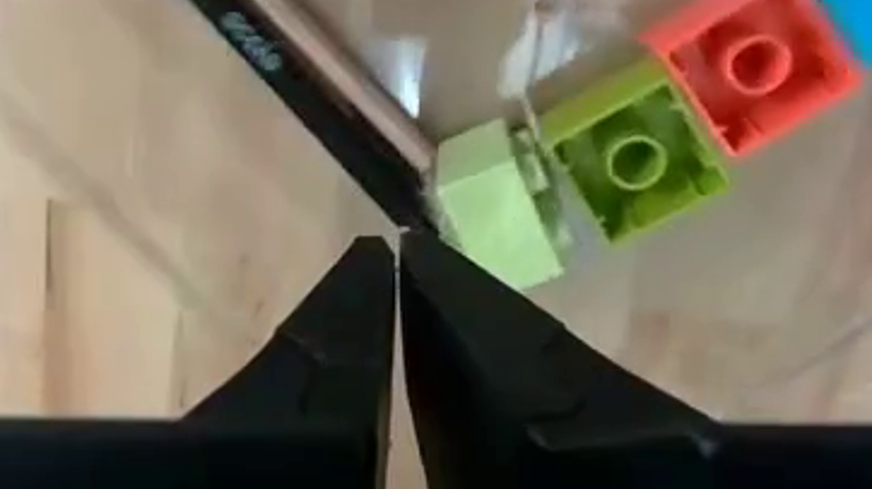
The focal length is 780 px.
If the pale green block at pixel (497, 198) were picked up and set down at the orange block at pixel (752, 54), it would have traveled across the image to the right.
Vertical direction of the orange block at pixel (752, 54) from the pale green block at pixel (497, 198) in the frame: up
